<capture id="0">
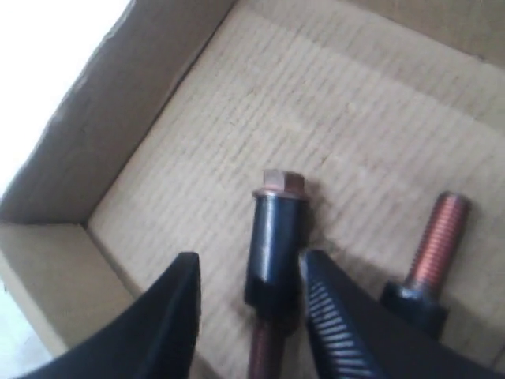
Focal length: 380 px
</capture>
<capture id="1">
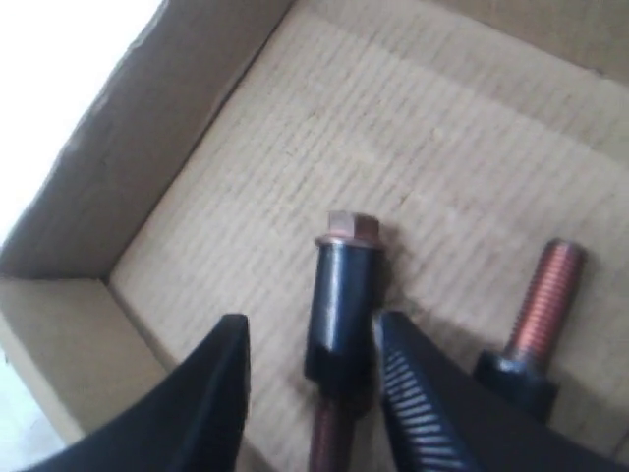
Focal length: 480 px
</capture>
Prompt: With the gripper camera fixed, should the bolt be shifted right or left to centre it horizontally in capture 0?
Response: left

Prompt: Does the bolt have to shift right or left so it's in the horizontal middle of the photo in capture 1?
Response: left

